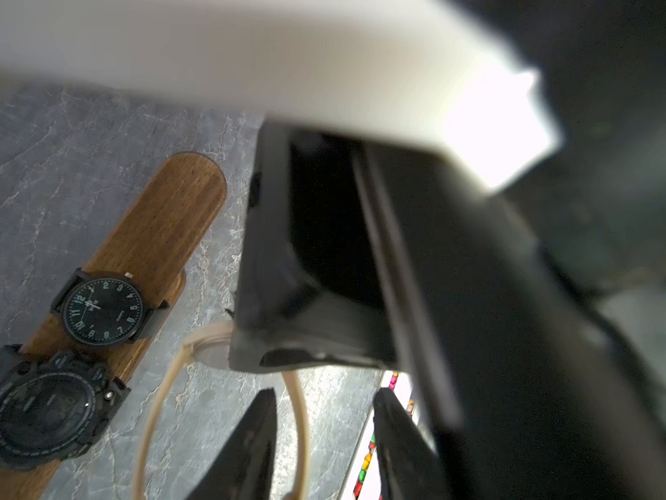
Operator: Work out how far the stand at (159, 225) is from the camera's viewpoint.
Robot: 18.9 centimetres.
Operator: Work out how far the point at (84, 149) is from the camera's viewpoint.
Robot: 25.3 centimetres.
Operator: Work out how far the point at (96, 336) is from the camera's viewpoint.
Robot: 16.0 centimetres.
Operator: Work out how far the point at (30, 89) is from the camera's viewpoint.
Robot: 24.7 centimetres.
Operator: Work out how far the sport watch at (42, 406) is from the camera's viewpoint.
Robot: 13.9 centimetres.
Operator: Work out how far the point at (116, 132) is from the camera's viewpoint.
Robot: 26.6 centimetres.
